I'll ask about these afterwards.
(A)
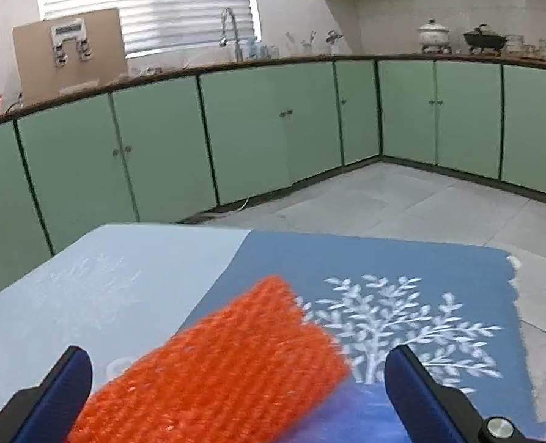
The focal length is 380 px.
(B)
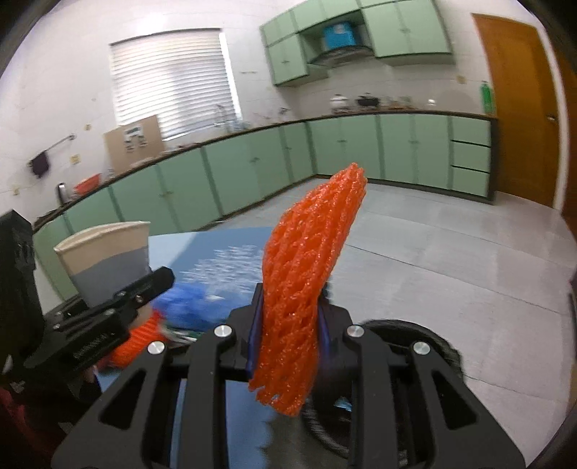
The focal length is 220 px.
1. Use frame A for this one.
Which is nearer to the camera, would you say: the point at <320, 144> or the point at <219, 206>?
That's the point at <219, 206>.
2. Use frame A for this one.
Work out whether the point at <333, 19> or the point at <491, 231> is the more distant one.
The point at <333, 19> is deeper.
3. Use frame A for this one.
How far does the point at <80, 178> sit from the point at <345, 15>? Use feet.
Estimated: 8.2 ft.
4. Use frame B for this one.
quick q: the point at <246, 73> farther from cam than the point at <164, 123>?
yes
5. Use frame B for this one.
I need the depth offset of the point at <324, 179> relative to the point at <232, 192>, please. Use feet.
2.0 ft farther.
